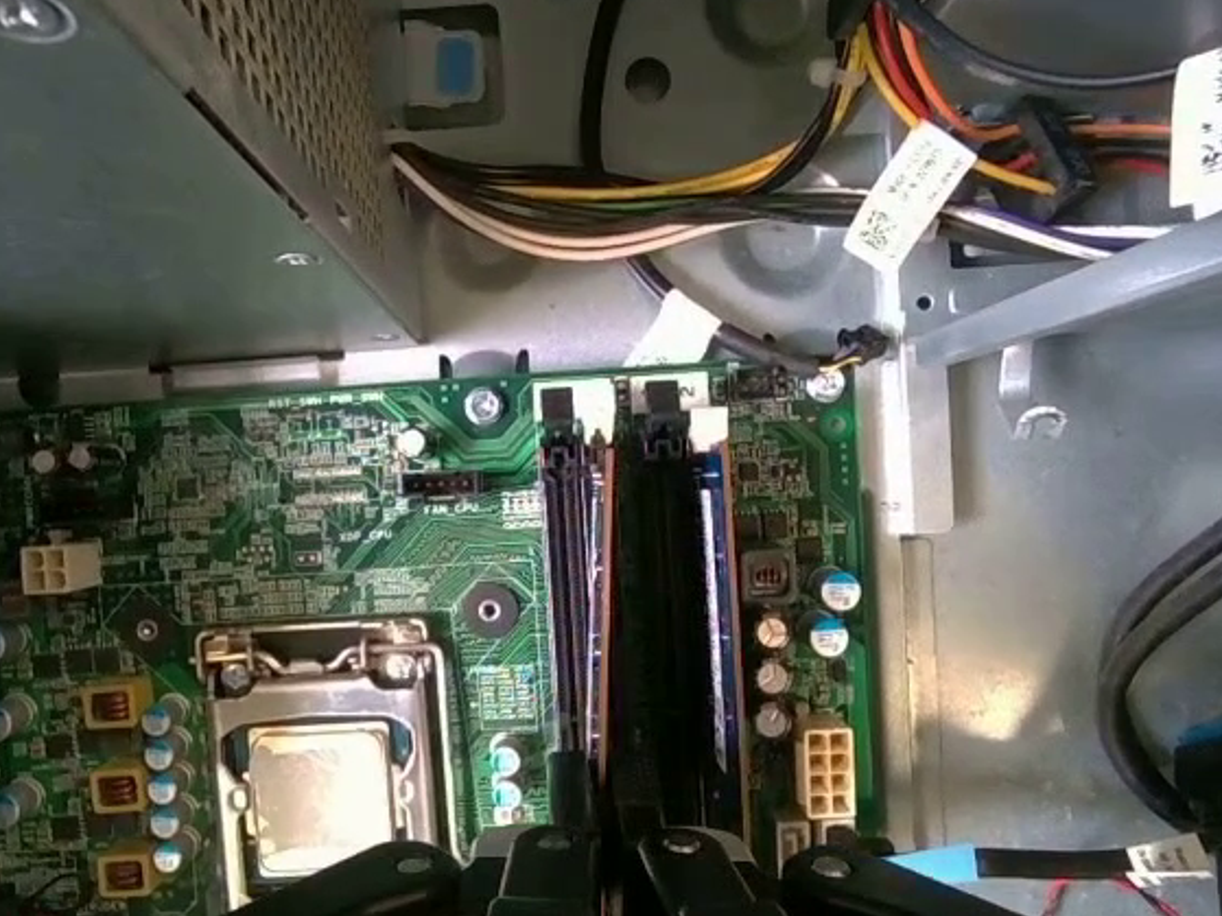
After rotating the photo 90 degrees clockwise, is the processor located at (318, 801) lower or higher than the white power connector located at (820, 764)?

higher

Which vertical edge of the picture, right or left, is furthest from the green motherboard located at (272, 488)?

right

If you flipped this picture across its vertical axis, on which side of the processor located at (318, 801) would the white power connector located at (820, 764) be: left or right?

left

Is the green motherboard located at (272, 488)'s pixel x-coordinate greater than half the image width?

no

